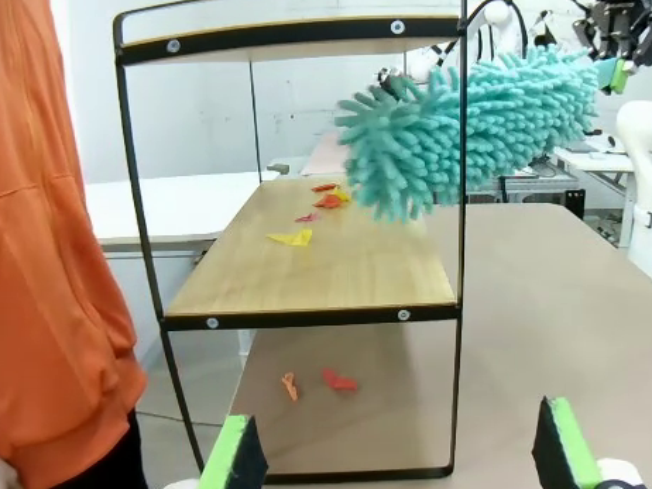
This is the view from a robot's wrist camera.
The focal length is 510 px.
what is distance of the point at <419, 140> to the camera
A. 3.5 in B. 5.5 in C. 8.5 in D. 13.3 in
D. 13.3 in
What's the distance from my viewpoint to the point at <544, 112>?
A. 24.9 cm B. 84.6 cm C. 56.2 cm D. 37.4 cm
D. 37.4 cm
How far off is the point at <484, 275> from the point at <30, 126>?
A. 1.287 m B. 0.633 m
B. 0.633 m
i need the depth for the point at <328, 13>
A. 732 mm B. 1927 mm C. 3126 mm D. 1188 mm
C. 3126 mm
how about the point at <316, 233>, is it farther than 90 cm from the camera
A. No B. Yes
A. No
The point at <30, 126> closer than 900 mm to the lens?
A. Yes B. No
A. Yes
